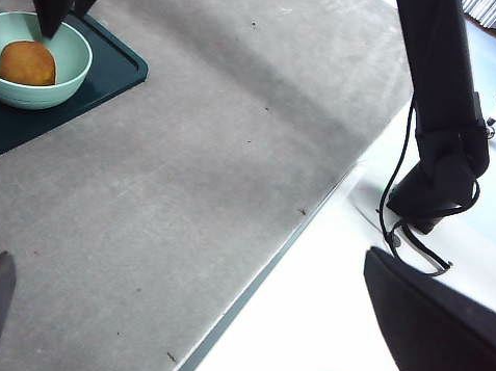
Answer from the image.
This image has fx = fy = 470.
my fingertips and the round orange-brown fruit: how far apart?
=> 16.0 in
